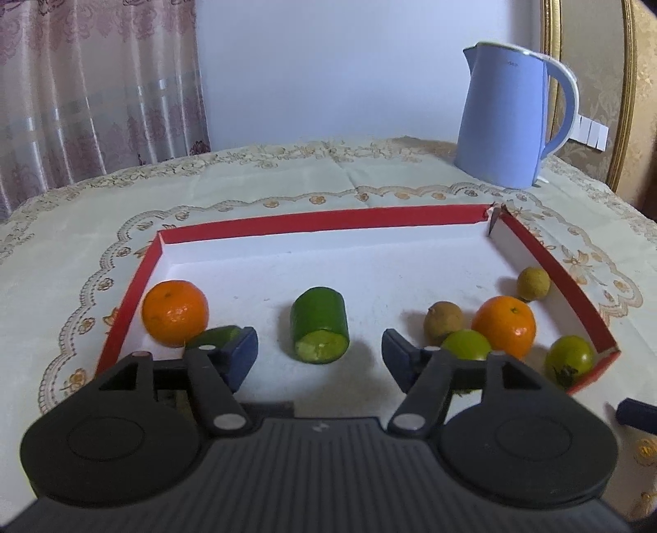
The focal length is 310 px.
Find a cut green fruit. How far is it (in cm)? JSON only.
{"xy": [318, 315], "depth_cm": 15.8}
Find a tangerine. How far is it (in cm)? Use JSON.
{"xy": [174, 308], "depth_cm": 16.5}
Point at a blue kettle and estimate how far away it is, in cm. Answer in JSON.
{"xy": [503, 146], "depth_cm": 38.1}
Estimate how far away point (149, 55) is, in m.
0.761
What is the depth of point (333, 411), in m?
0.146
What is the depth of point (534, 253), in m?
0.216
